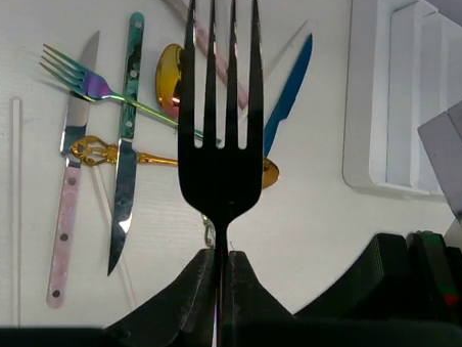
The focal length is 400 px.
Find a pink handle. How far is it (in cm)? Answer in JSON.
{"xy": [71, 176], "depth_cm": 33.0}
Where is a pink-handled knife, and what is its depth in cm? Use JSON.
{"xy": [76, 124], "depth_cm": 33.2}
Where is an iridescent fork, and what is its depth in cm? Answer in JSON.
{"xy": [80, 79], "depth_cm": 32.9}
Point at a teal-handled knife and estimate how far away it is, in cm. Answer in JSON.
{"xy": [128, 158], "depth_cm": 35.3}
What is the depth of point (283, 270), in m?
0.46
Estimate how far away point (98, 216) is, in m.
0.34
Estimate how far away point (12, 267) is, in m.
0.31
